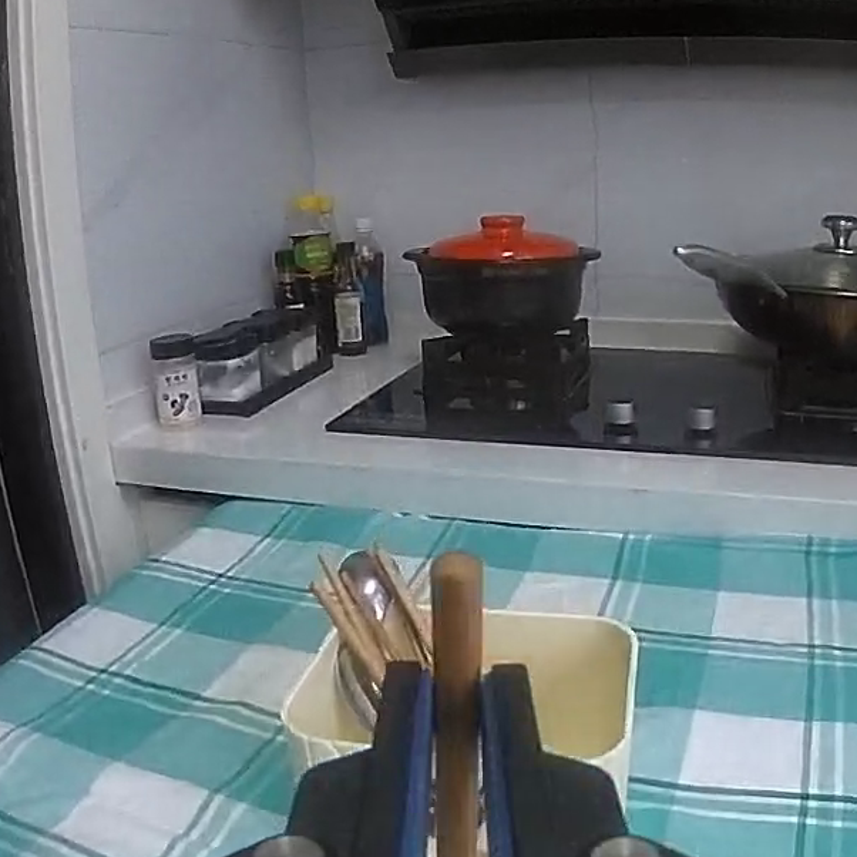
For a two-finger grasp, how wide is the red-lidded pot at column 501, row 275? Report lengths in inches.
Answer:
7.8 inches
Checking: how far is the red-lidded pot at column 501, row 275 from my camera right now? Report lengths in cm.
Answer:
101.2 centimeters
